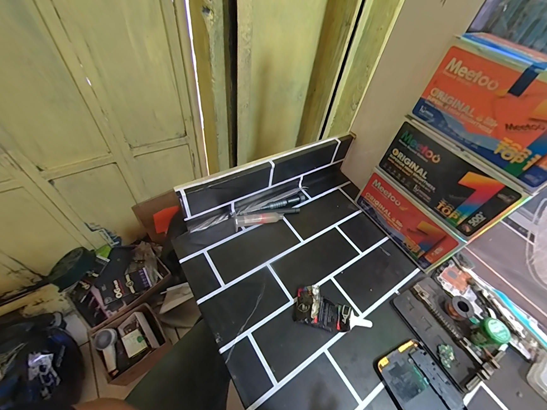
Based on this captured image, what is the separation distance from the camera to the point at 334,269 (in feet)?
1.29

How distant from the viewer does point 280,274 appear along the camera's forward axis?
1.236 feet

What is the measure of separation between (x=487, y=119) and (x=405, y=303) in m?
0.27

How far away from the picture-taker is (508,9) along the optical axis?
0.30 metres

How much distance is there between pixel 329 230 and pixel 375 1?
2.050 ft

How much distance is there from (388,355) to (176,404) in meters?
0.44

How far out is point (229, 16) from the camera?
59.0cm

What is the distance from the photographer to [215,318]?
32.7 cm

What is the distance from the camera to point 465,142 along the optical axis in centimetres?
30.0

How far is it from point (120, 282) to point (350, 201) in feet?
2.96

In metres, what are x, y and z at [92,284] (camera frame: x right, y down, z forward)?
(-0.678, 0.300, 0.908)

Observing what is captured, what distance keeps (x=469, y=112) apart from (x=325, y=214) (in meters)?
0.26

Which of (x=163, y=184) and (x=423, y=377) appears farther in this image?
(x=163, y=184)

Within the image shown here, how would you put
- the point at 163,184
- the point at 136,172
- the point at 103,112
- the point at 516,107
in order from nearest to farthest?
the point at 516,107, the point at 103,112, the point at 136,172, the point at 163,184

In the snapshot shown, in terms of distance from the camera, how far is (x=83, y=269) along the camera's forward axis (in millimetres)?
908

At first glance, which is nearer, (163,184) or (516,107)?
(516,107)

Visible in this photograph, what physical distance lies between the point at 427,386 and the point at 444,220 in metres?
0.22

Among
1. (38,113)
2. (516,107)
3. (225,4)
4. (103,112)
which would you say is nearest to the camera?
(516,107)

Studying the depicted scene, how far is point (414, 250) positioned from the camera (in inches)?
16.12

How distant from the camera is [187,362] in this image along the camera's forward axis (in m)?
0.51

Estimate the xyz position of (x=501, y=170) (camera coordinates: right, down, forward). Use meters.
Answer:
(0.264, -0.040, 0.281)

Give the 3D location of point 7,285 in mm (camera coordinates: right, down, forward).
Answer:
(-1008, 306, 918)

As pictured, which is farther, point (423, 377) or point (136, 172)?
point (136, 172)
